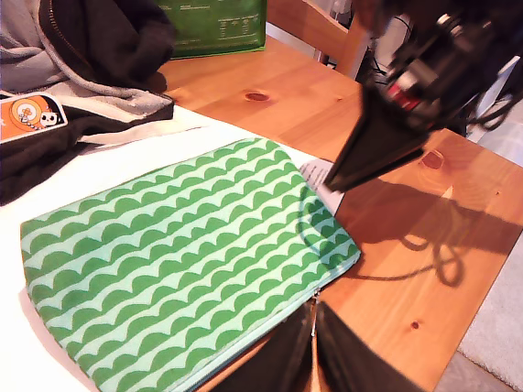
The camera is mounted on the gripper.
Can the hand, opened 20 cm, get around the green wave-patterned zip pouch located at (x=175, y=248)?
yep
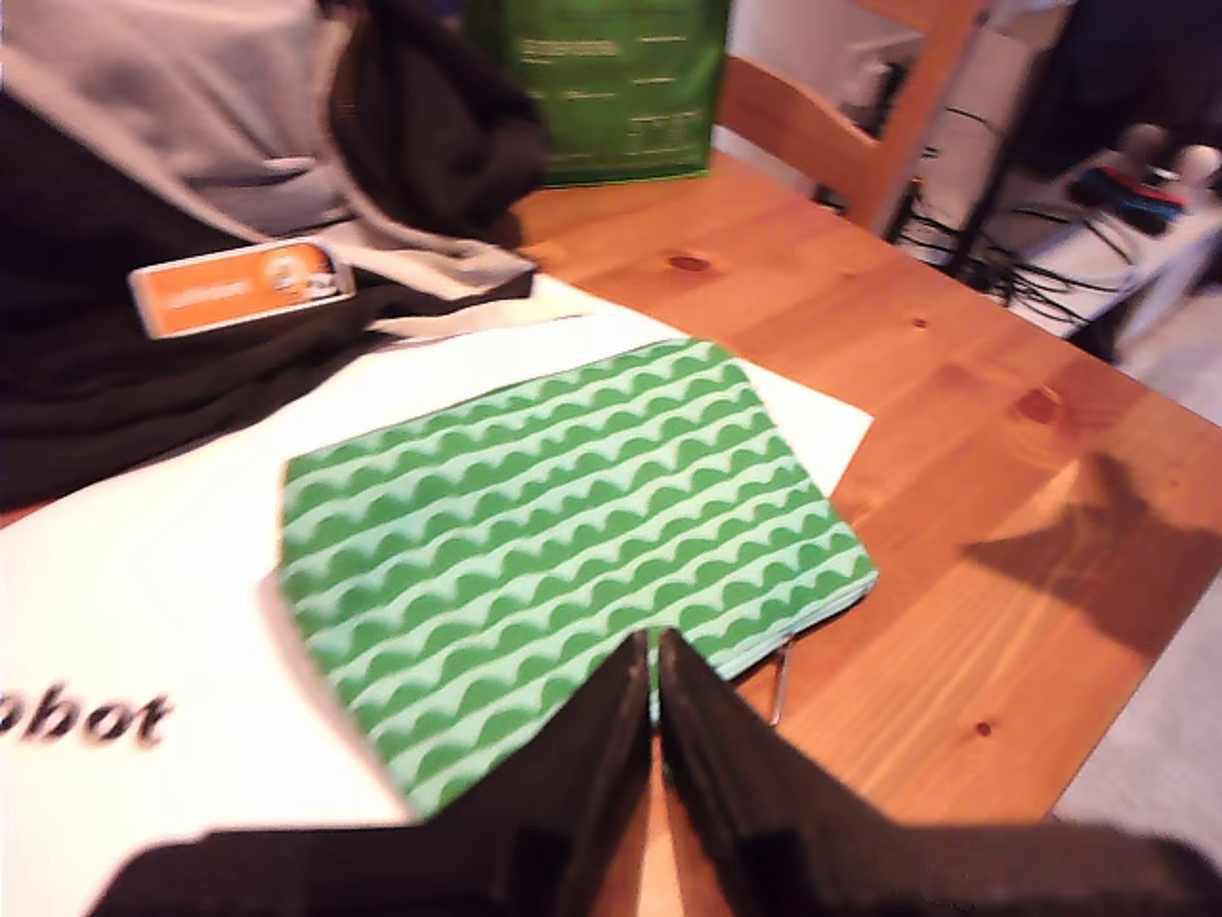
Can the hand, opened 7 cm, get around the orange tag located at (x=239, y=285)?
yep
